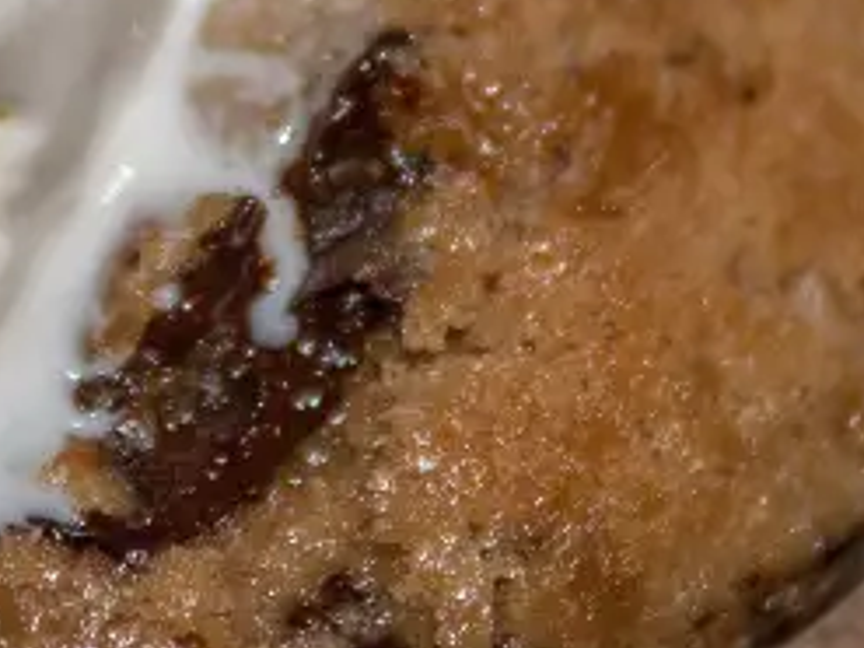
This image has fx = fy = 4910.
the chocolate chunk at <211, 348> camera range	301 mm
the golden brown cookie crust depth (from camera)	304 mm
